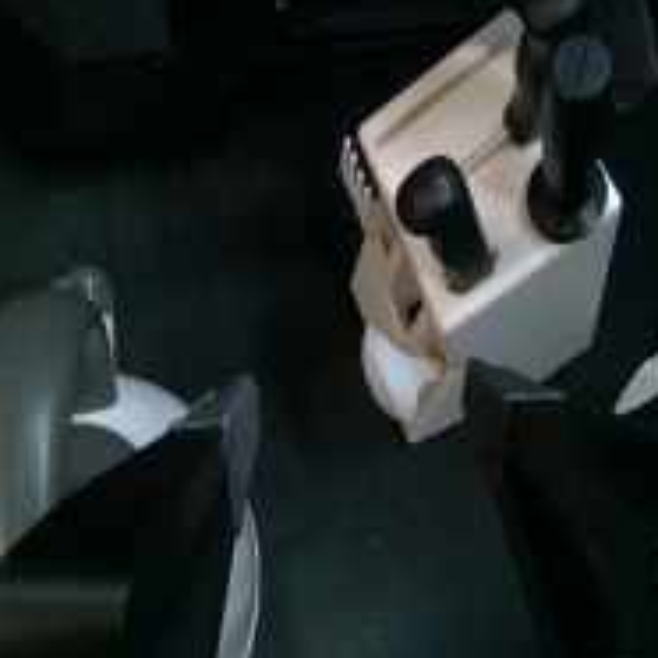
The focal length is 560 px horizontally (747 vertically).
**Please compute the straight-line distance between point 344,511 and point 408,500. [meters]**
Approx. 0.038 m.

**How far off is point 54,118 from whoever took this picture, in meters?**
Approx. 0.355 m.

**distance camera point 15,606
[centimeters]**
Approx. 7.1 cm.

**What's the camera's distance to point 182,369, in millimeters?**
Approx. 331 mm.

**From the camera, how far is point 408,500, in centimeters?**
Approx. 32.1 cm.

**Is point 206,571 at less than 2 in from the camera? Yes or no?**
No.

